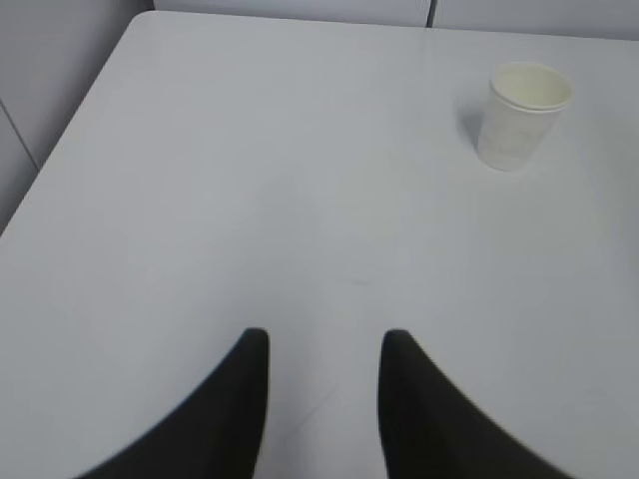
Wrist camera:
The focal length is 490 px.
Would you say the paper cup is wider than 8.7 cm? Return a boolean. false
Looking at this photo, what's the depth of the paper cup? 47.5 cm
